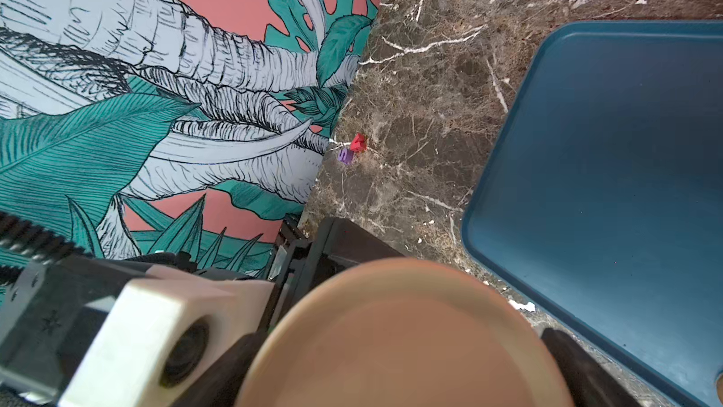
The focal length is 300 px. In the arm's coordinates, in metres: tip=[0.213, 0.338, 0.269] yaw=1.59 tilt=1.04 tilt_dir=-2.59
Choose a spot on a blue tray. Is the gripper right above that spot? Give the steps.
Blue tray: pixel (648, 212)
Spot straight below the gripper: (400, 349)
Error right in the picture ≈ 0.067 m
Error up in the picture ≈ 0.083 m
Picture right, in the arm's axes = (cos(yaw), sin(yaw)) = (cos(1.59), sin(1.59)) = (-0.019, 1.000)
Picture up, in the arm's axes = (-sin(yaw), cos(yaw)) = (-1.000, -0.019)
Move = error right × picture right + error up × picture up = 0.067 × (-0.019, 1.000) + 0.083 × (-1.000, -0.019) = (-0.084, 0.065) m
New position = tip + move = (0.213, 0.338) + (-0.084, 0.065) = (0.129, 0.403) m
Length of the move = √((-0.084)² + 0.065²) = 0.106 m
Lined up (within 0.02 m)? 0.106 ≥ 0.02, so no
